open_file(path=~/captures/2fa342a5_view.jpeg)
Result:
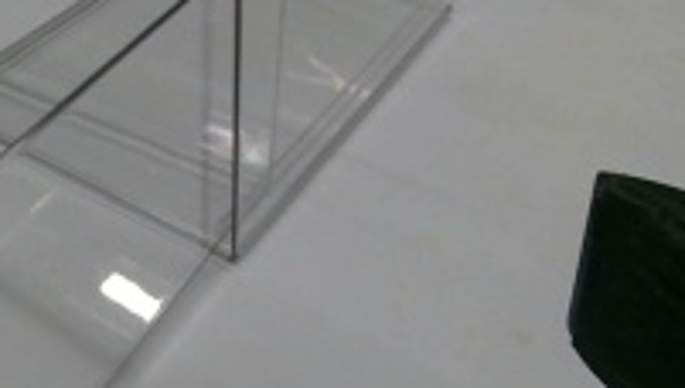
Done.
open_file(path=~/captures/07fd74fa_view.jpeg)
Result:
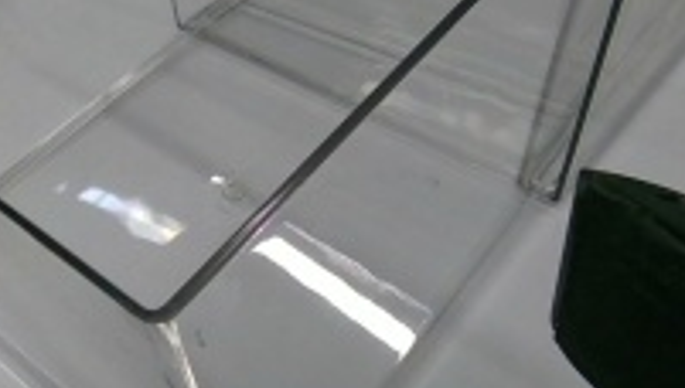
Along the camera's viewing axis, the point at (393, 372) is 7.4 inches out.
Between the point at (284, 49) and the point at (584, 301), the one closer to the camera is the point at (584, 301).
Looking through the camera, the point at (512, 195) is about 8.5 inches away.
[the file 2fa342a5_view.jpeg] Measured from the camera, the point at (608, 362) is 3.7 inches away.
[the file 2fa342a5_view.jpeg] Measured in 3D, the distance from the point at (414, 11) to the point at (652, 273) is 9.3 inches.
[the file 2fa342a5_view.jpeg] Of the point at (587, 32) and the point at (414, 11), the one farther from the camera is the point at (587, 32).
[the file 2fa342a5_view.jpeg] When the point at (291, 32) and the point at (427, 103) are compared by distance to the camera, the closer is the point at (291, 32).
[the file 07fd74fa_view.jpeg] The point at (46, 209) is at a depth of 8.7 inches.
